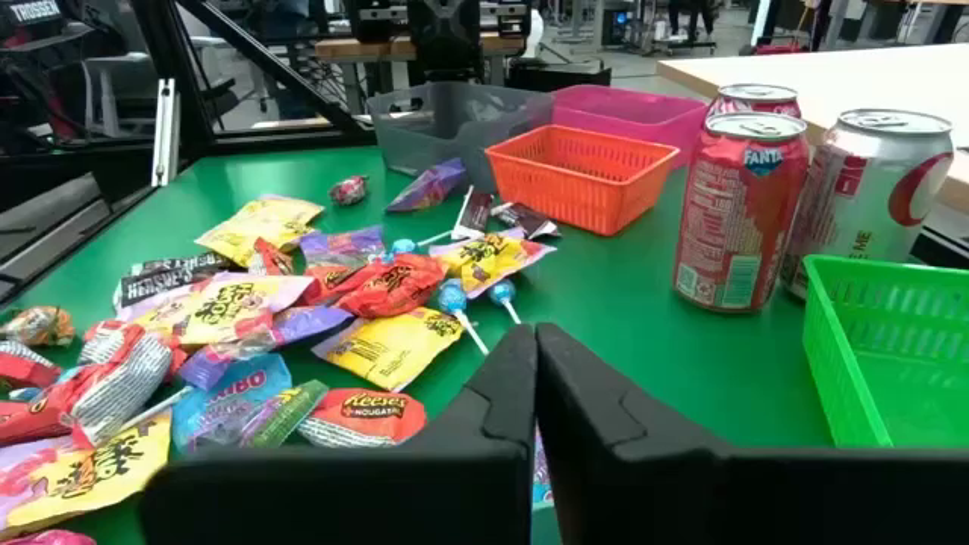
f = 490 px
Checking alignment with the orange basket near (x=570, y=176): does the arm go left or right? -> right
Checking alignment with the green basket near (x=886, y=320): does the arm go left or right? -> right
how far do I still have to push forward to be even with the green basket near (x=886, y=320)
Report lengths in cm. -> 16.2
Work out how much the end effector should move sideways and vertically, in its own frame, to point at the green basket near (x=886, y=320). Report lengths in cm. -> 22.6 right, then 7.1 down
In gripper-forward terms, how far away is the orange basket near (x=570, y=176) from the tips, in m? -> 0.310
